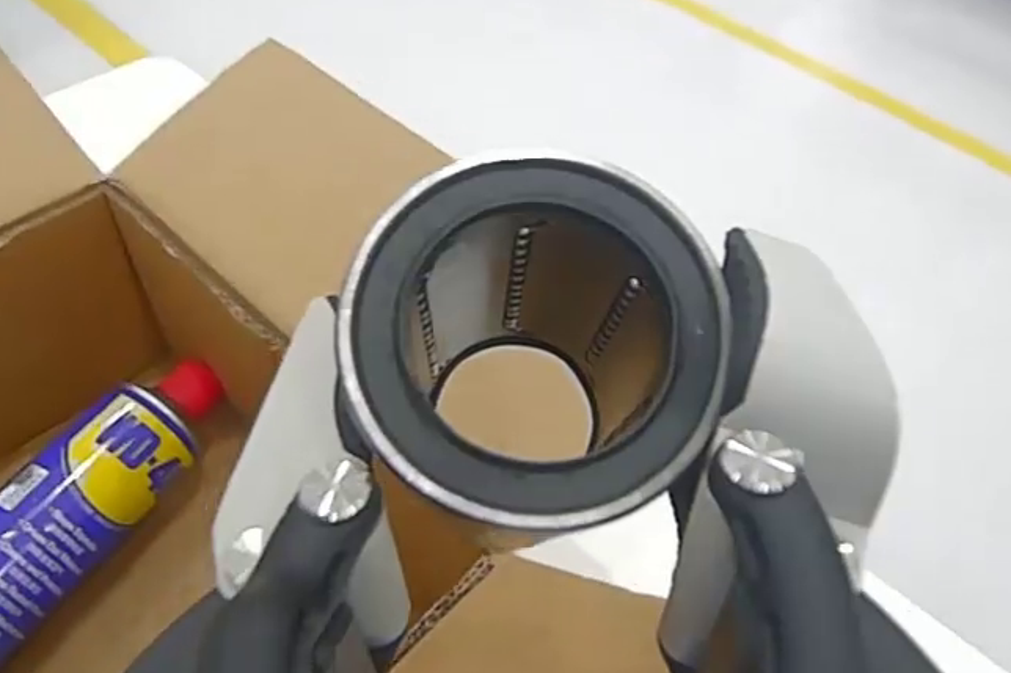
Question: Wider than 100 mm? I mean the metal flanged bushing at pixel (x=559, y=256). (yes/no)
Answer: No

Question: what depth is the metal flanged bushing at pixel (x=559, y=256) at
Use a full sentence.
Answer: From the viewpoint of this photo, the metal flanged bushing at pixel (x=559, y=256) is 116 mm away.

